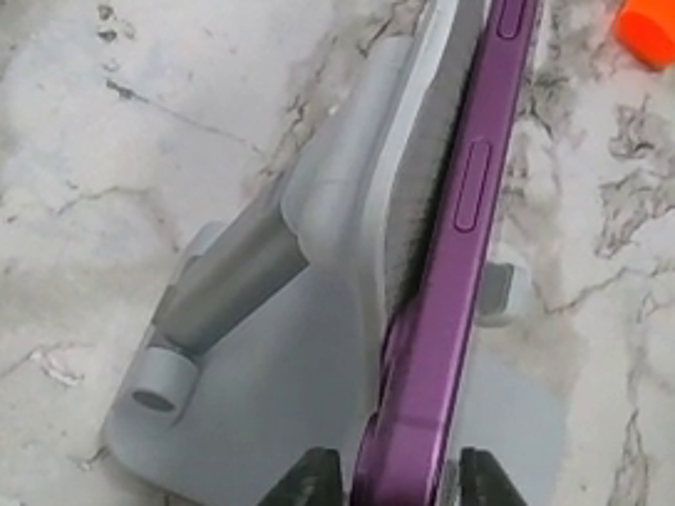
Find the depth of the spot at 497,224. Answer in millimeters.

290

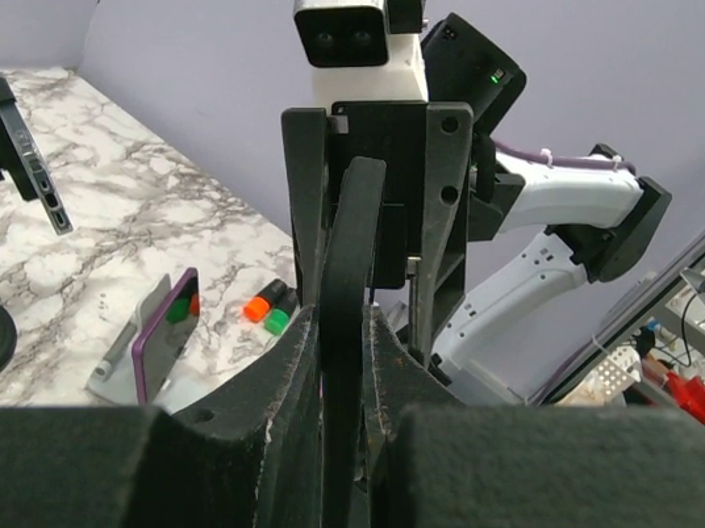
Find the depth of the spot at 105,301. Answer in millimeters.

590

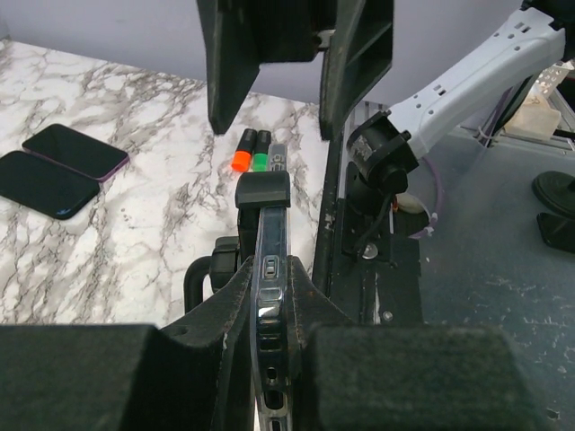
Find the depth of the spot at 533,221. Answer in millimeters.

591

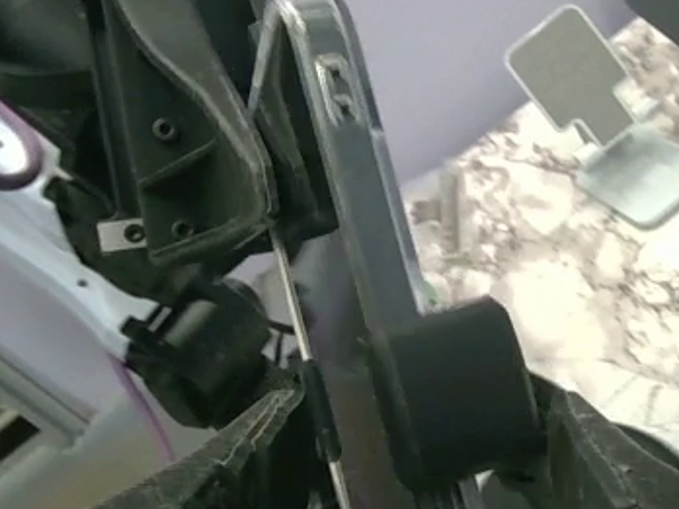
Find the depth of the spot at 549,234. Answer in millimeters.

560

